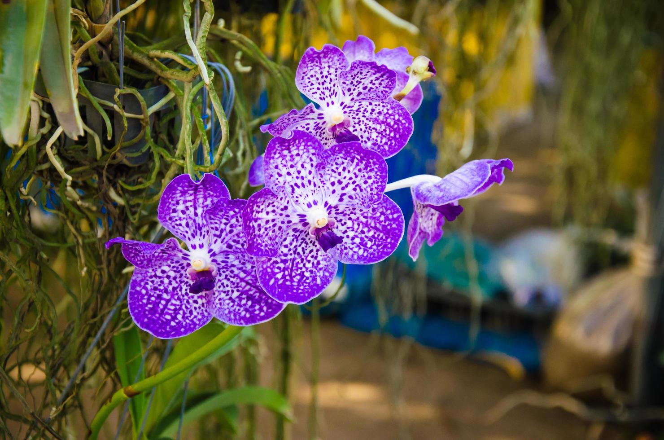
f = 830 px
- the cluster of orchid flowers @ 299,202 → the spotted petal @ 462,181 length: 85 millimetres
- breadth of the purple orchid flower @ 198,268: 82 millimetres
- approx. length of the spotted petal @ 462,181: 52 millimetres
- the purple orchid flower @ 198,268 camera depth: 425 millimetres
